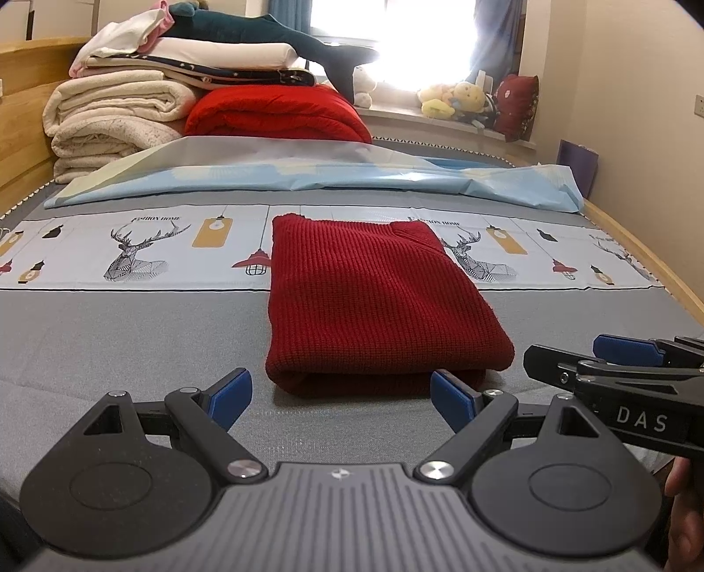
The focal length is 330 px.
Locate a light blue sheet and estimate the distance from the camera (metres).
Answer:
(308, 176), 0.821 metres

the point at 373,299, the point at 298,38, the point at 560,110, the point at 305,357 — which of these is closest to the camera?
the point at 305,357

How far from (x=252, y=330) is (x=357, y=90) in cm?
135.2

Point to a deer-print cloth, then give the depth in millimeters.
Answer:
(132, 251), 506 millimeters

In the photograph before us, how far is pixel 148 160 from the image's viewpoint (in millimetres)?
738

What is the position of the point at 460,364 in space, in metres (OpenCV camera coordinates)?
(0.115, 0.068, 0.303)

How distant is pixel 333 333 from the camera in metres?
0.297

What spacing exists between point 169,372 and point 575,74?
80.37 inches

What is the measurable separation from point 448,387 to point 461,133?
158.8cm

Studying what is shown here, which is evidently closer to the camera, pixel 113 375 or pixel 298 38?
pixel 113 375

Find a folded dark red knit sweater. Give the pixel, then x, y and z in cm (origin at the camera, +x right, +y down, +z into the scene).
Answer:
(374, 304), at (3.1, 0.9, 32.0)

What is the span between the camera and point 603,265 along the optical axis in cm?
63.3

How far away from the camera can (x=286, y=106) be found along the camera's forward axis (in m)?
0.797

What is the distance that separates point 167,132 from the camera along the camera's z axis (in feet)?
2.636

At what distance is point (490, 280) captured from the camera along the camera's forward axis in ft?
1.714

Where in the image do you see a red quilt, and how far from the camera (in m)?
[277,115], 0.813 m

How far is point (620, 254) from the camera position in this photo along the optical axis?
70.2cm

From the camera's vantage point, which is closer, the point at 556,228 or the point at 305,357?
the point at 305,357

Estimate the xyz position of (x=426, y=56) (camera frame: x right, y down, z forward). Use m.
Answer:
(0.578, -1.660, 1.790)

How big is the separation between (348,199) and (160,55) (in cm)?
82.4

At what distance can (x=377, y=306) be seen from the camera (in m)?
0.319
